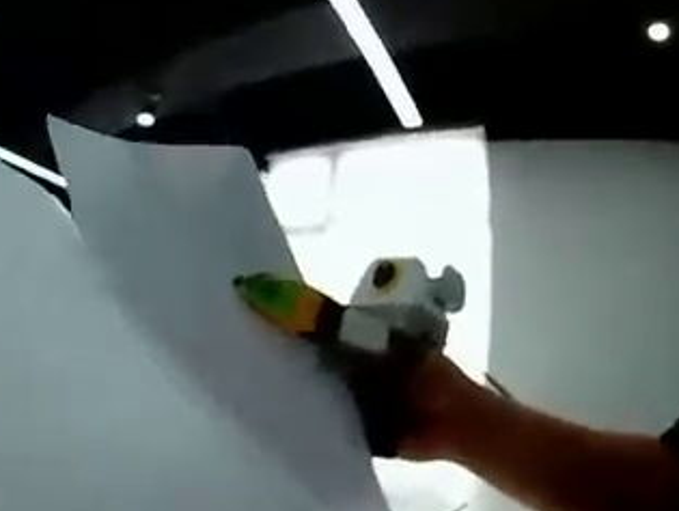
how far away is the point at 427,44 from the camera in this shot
The depth is 2.60 m.
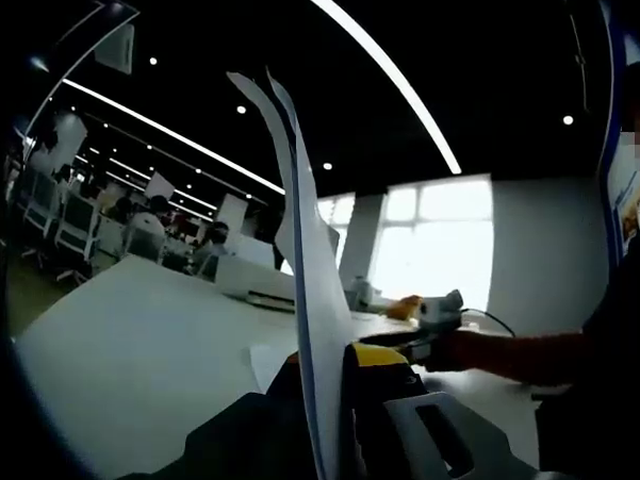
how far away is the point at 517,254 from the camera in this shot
The depth is 1.75 m.
